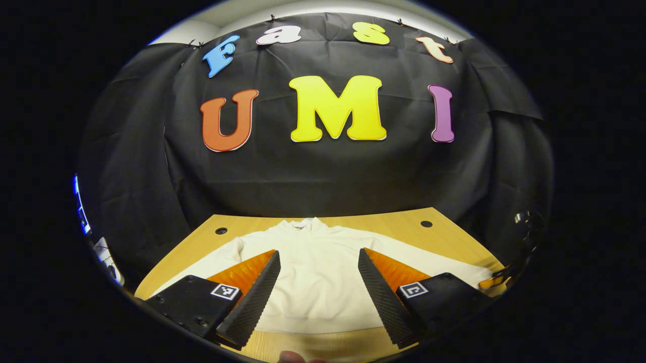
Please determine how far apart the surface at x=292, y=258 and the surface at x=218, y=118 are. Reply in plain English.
0.68 m or so.
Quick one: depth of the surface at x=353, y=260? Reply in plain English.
Looks like 0.35 m.
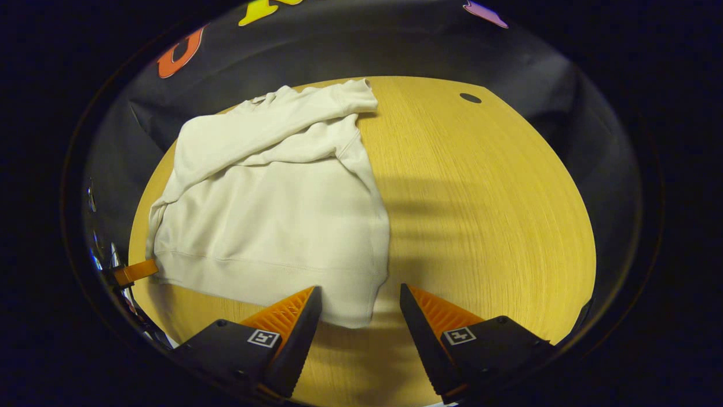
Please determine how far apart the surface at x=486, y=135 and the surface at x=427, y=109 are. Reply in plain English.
0.12 m or so.
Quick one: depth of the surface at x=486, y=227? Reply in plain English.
Looks like 0.18 m.
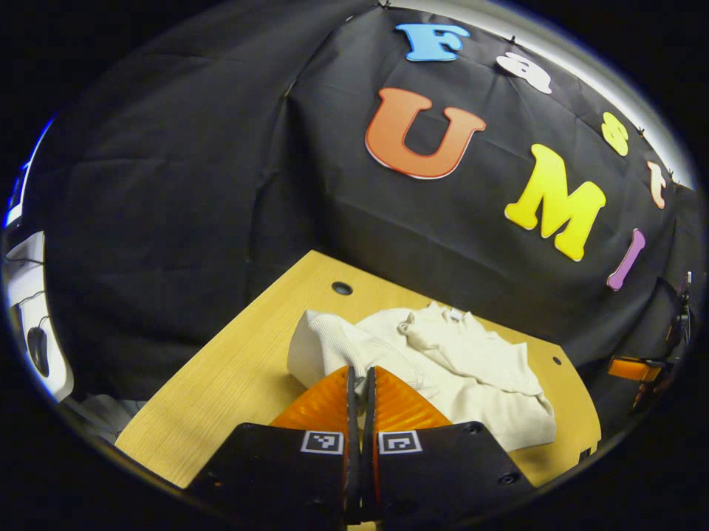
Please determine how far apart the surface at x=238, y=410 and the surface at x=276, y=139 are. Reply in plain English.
0.70 m or so.
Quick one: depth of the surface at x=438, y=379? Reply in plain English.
Looks like 0.33 m.
